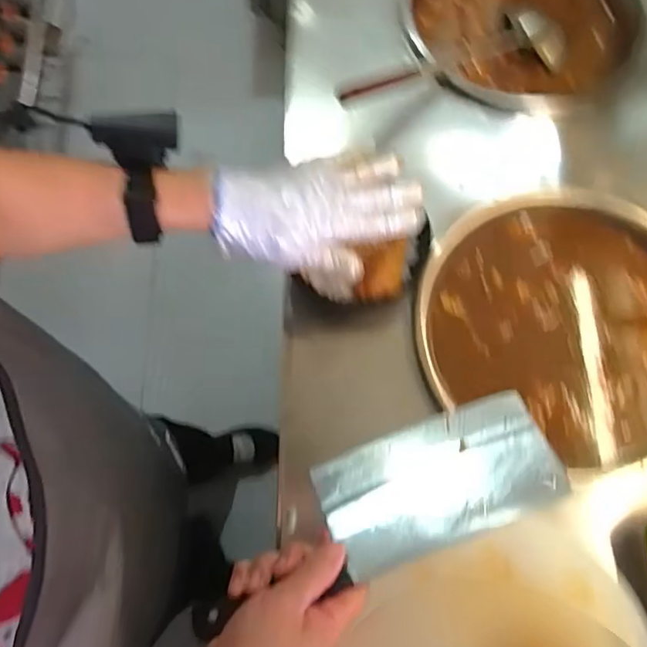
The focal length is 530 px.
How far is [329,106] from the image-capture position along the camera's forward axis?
73.8cm

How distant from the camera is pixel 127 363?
1.170m

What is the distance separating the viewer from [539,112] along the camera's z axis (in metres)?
0.696

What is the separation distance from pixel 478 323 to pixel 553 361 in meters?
0.094

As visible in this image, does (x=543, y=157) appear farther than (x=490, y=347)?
Yes

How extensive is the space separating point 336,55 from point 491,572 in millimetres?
682

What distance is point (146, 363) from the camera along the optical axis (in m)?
1.190

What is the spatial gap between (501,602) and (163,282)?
93.0 cm

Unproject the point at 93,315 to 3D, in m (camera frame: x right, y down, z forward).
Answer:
(-0.489, -0.018, 1.156)

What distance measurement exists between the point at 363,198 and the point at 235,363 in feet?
2.684

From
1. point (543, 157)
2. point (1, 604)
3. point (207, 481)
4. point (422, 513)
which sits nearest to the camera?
point (1, 604)

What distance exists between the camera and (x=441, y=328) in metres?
0.632

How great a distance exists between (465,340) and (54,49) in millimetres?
1736

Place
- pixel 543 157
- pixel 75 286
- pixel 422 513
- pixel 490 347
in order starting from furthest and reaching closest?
pixel 75 286 > pixel 543 157 > pixel 490 347 > pixel 422 513

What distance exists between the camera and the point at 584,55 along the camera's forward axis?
77.5cm

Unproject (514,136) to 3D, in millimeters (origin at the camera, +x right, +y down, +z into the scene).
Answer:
(267, -261, 724)

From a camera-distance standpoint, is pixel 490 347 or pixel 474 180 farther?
pixel 474 180

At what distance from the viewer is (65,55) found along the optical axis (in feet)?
5.635

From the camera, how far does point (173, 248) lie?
3.923 ft

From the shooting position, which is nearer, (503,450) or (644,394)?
(503,450)

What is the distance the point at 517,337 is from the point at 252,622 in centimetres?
41.7

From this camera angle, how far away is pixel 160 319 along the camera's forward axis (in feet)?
3.946

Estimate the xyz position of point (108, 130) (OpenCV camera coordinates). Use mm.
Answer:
(-174, -157, 438)
